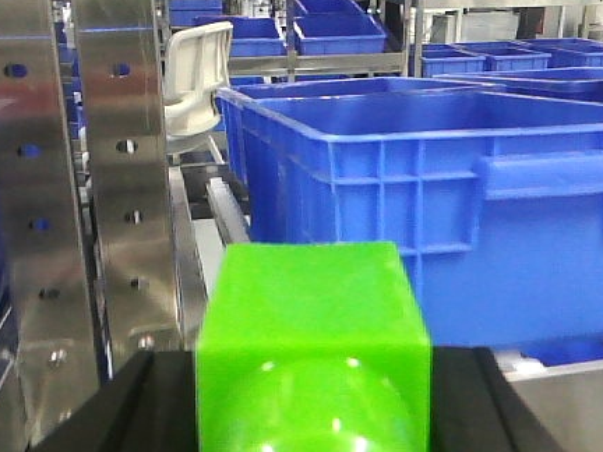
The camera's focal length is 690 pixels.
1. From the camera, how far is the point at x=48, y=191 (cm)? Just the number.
41.6
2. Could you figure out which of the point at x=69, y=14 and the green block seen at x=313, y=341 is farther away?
point at x=69, y=14
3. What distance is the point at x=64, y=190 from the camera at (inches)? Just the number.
16.5
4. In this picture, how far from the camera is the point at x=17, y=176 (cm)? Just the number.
40.8
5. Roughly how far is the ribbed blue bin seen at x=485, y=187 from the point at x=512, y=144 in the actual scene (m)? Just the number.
0.034
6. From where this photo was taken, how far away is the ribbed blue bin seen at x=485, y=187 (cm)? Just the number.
43.6
